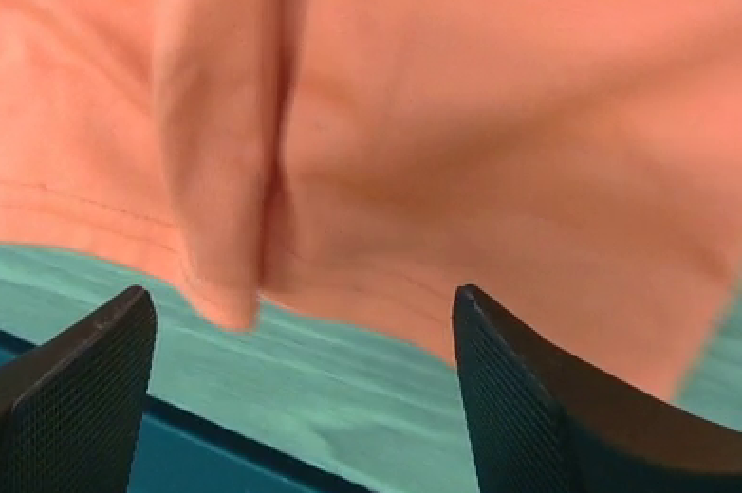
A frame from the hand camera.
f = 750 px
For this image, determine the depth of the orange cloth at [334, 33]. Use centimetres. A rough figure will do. approximately 16 cm
